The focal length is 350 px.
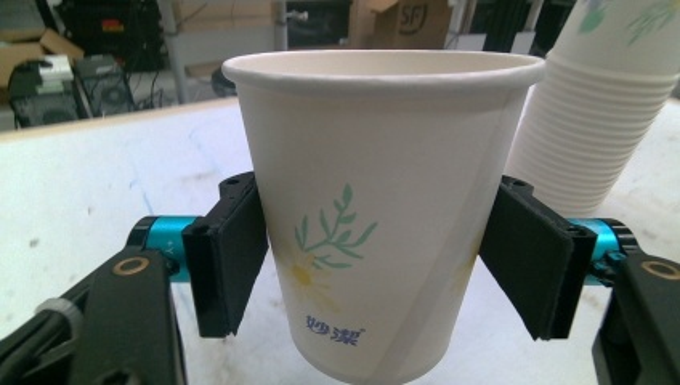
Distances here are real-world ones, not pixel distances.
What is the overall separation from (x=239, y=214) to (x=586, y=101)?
8.74 inches

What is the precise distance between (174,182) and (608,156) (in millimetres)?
296

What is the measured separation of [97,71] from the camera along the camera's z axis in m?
1.326

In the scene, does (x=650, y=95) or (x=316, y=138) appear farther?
(x=650, y=95)

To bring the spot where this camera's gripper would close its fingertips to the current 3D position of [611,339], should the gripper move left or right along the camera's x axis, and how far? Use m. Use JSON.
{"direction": "right", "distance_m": 0.043}

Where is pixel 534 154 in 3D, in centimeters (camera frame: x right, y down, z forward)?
(13.6, -2.6, 24.2)

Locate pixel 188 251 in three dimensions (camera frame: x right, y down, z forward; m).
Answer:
(-0.031, 0.012, 0.070)

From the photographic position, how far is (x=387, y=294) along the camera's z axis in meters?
0.077

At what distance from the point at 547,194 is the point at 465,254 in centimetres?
20.2

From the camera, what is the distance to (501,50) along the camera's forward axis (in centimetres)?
134.7

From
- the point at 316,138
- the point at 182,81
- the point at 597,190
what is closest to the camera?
the point at 316,138

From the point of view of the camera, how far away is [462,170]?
64 millimetres

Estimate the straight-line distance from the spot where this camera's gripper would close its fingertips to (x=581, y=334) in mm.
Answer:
138

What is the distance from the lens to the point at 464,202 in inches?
2.73

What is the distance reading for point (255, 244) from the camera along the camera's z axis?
0.293 feet

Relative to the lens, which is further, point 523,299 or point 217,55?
point 217,55

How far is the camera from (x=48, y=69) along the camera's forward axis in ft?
3.981

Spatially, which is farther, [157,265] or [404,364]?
[404,364]

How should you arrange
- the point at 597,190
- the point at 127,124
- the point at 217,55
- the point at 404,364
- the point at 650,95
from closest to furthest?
the point at 404,364 → the point at 650,95 → the point at 597,190 → the point at 127,124 → the point at 217,55

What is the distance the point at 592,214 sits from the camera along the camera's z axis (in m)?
0.254

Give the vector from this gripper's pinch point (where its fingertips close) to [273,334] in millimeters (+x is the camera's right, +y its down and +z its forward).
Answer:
(-40, 58, 46)

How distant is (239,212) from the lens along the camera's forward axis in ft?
0.259

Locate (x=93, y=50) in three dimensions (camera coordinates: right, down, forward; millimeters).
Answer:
(-1455, -835, 2037)

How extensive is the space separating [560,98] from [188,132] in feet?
0.979

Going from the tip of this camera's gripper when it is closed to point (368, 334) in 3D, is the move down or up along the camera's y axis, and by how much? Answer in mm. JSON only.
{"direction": "down", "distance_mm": 27}

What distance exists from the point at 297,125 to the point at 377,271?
35mm
